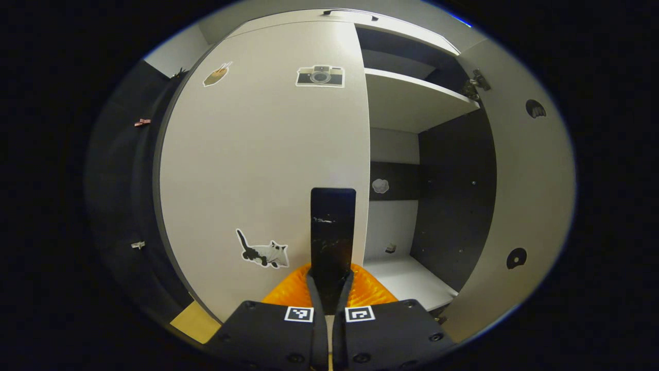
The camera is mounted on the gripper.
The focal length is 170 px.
Input: depth of the spot at (359,90)
(1) 0.092 metres
(2) 0.137 metres
Output: 2
Input: Which is farther away in this picture, the spot at (446,275) or the spot at (402,162)?
(1) the spot at (446,275)
(2) the spot at (402,162)
Output: 2
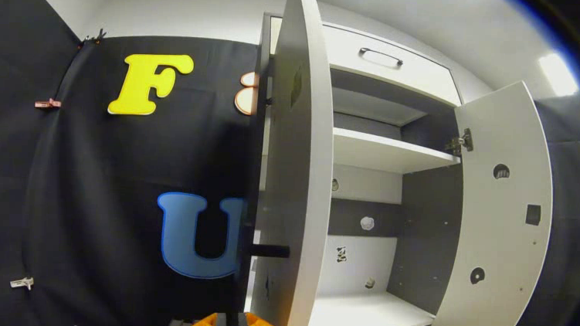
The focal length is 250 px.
Input: depth of the spot at (129,28)
(1) 2.343 metres
(2) 1.609 metres
(3) 0.759 metres
(4) 1.105 metres
Output: 3
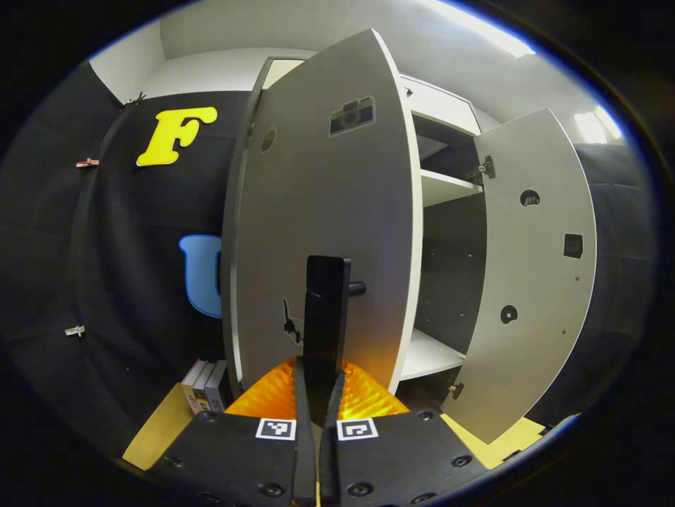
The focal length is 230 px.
Input: depth of the spot at (138,171)
(1) 0.480 metres
(2) 0.856 metres
(3) 0.270 metres
Output: 1
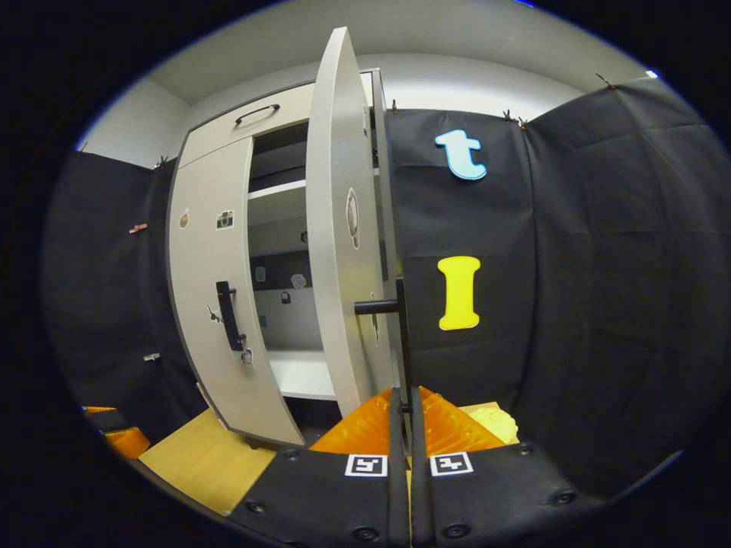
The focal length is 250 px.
Input: depth of the spot at (384,123)
(1) 0.348 metres
(2) 0.073 metres
(3) 0.757 metres
(4) 0.160 metres
Output: 1
